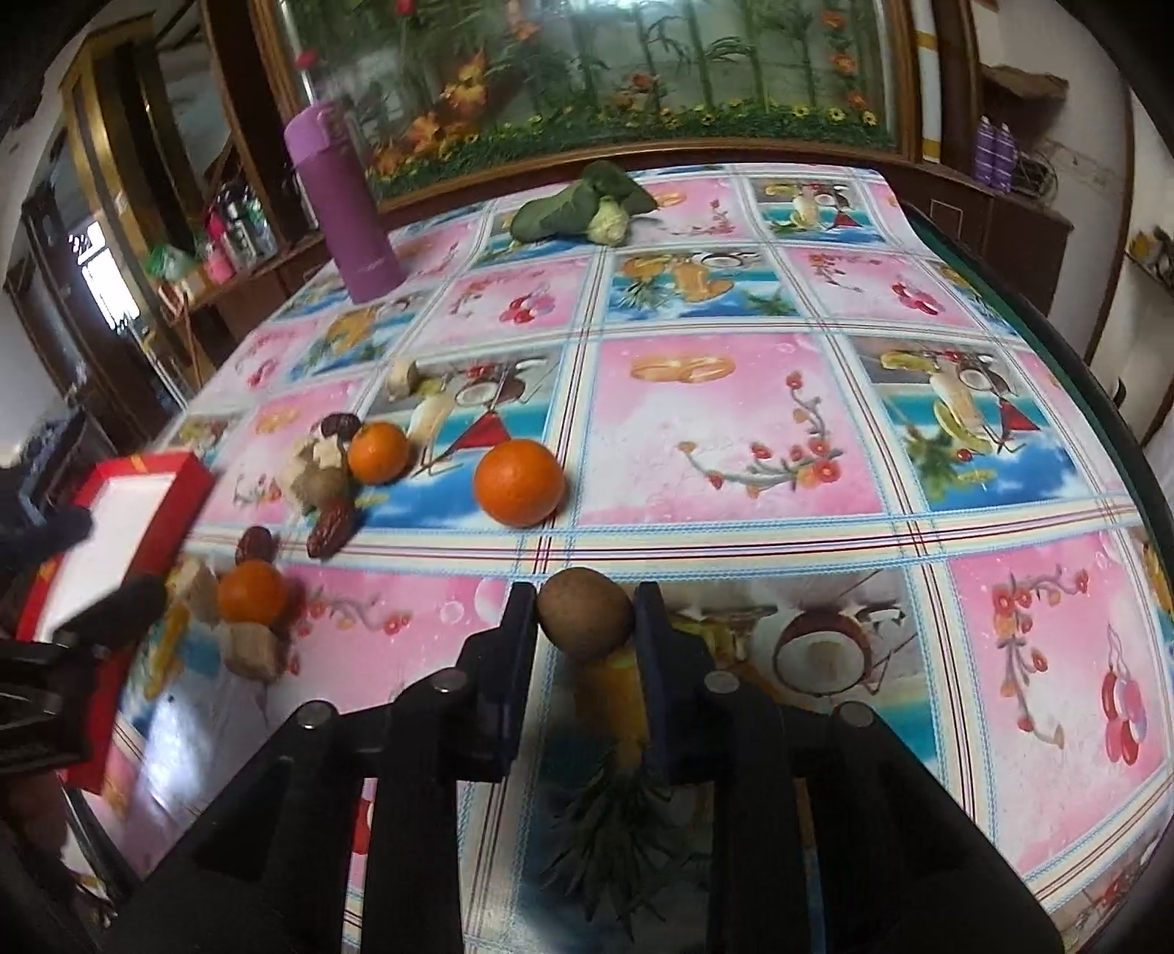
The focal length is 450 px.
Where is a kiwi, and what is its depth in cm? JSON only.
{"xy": [585, 610], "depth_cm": 10.9}
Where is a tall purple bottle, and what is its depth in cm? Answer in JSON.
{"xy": [323, 157], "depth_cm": 28.5}
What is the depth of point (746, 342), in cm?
23.1
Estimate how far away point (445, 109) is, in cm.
90.3
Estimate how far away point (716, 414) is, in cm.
19.9
